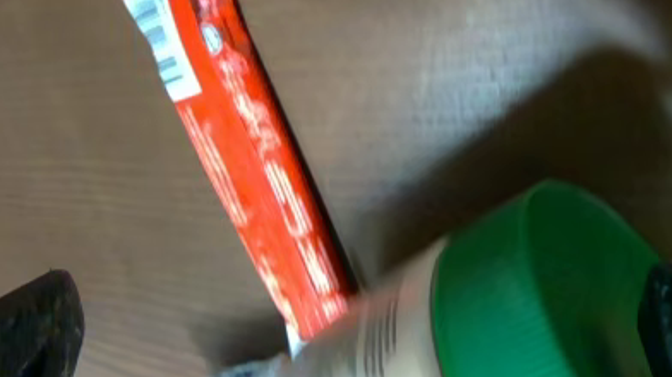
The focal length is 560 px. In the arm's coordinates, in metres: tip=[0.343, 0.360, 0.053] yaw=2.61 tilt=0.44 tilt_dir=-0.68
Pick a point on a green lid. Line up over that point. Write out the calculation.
Green lid: pixel (546, 268)
Where the gripper would land: (452, 170)
Gap right in the picture ≈ 0.028 m
Gap up in the picture ≈ 0.005 m (as if seen from straight overhead; perspective puts the point's pixel below the landing spot)
Picture right, in the arm's axes = (cos(yaw), sin(yaw)) = (cos(2.61), sin(2.61)) = (-0.862, 0.507)
Picture up, in the arm's axes = (-sin(yaw), cos(yaw)) = (-0.507, -0.862)
Move = gap right · picture right + gap up · picture up = 0.028 · (-0.862, 0.507) + 0.005 · (-0.507, -0.862) = (-0.027, 0.010) m
Goal = tip + move = (0.343, 0.360) + (-0.027, 0.010) = (0.316, 0.370) m
Distance to move = √((-0.027)² + 0.010²) = 0.029 m
Lined up before the move (within 0.02 m)? 0.029 ≥ 0.02, so no
